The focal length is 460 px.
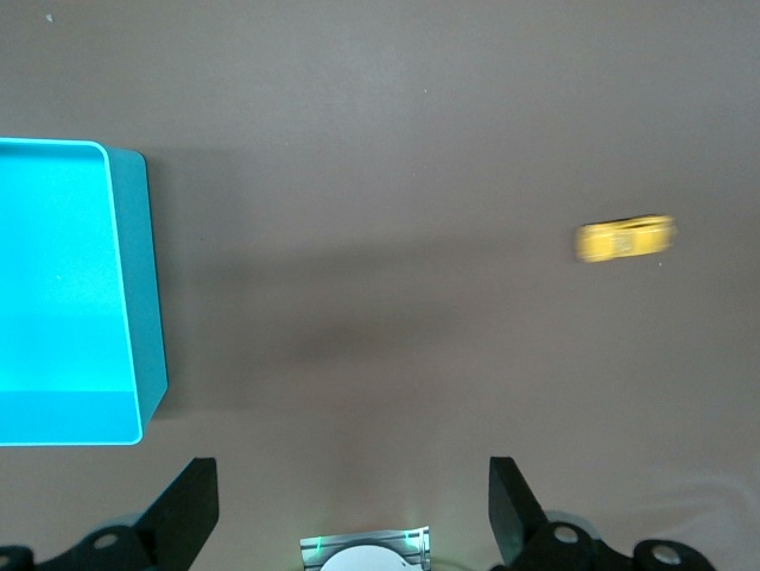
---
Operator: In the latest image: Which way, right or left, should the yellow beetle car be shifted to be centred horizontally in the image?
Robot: left
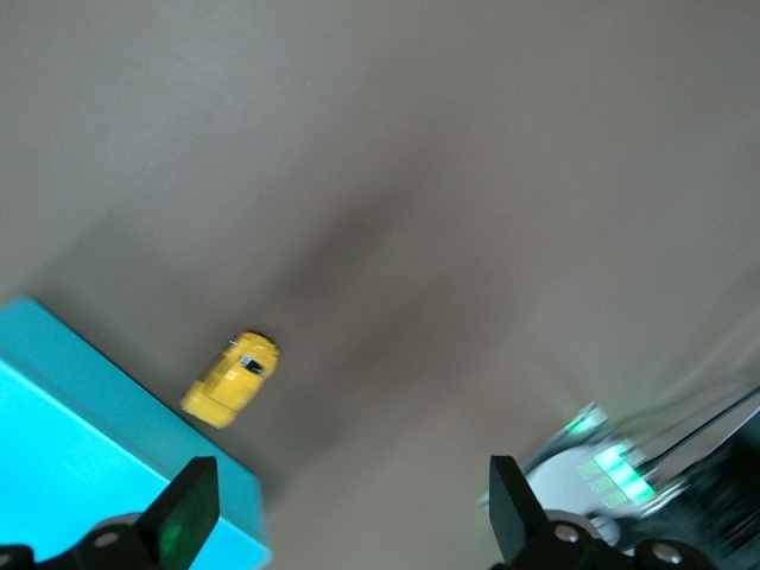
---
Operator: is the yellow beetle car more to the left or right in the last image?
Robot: left
